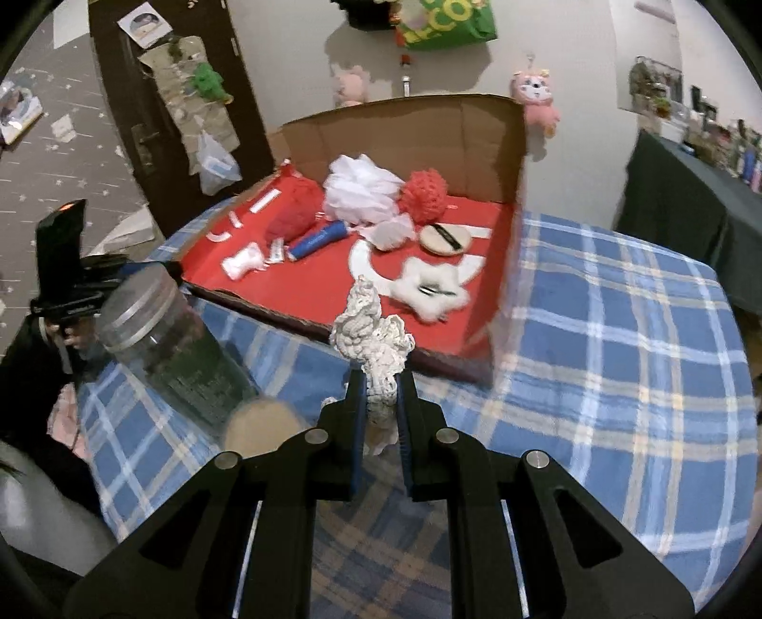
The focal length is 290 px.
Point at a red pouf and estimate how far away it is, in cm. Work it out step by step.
Location: (424, 194)
Edge pixels: (405, 183), (445, 210)
Size in pixels = √((445 − 405)² + (210 − 183)²) = 48 px
Actual size ≈ 5.3 cm
Distance from the camera = focal length × actual size ÷ size in pixels = 290 × 5.3 ÷ 48 = 32.0 cm
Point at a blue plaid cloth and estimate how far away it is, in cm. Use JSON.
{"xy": [623, 373], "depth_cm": 15.2}
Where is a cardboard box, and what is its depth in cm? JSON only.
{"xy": [472, 138], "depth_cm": 29.4}
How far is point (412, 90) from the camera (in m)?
0.965
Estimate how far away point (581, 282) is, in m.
0.220
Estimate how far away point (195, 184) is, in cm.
115.8
